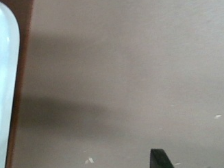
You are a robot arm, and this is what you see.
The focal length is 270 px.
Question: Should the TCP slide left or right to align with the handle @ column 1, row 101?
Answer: left

